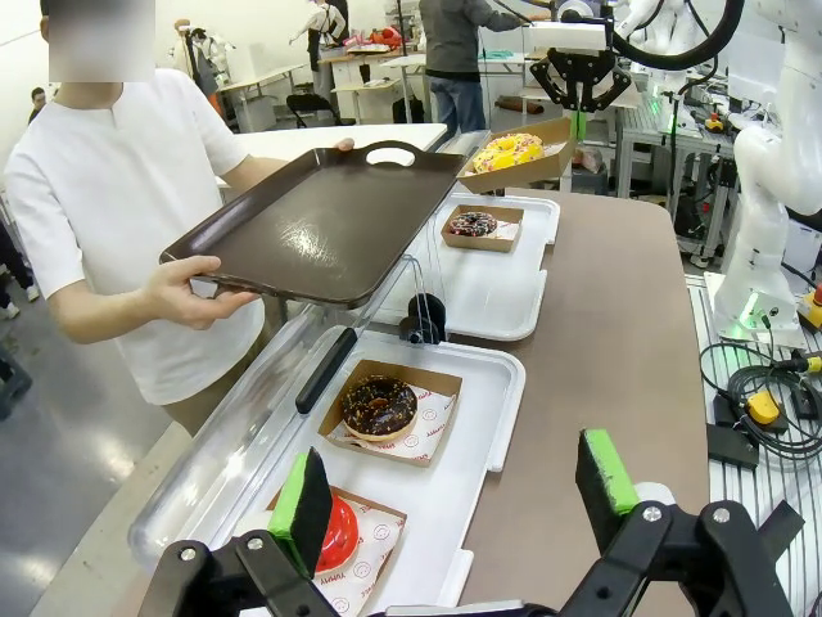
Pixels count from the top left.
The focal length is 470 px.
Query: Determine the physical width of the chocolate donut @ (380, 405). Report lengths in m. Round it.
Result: 0.09 meters
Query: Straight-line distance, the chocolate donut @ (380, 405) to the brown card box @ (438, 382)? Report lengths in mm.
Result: 83 millimeters
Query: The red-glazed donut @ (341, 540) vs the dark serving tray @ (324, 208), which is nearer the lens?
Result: the red-glazed donut
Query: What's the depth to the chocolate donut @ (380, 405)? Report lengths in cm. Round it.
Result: 56 centimeters
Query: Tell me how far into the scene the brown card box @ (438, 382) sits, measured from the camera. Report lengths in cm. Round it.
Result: 59 centimeters
